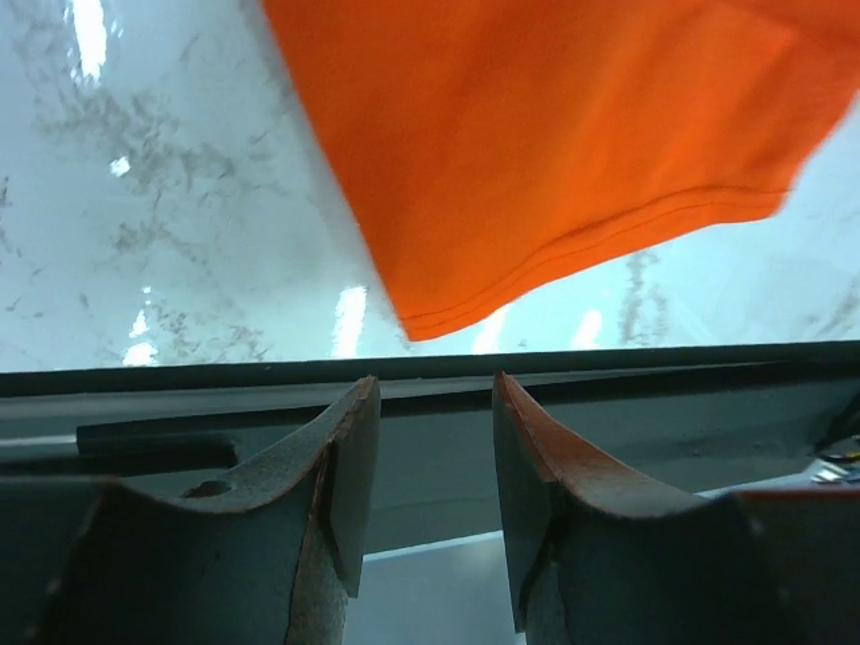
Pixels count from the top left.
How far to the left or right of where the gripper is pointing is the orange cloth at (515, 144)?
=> 2.3 cm right
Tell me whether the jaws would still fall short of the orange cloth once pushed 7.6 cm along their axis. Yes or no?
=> no
